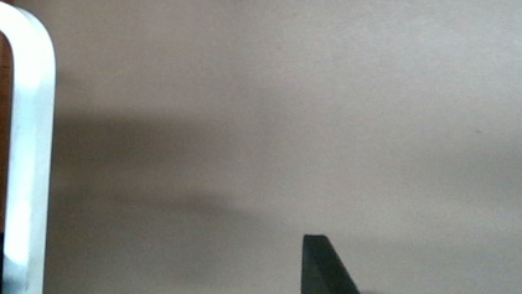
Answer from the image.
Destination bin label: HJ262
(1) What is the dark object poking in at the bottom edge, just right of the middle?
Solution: Tip of the gripper
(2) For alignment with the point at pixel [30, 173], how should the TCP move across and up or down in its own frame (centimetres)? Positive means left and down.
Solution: (3.3, -3.9)
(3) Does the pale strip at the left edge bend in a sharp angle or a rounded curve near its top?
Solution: A rounded curve
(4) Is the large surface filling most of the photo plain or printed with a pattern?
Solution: Plain
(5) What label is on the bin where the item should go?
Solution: HJ262
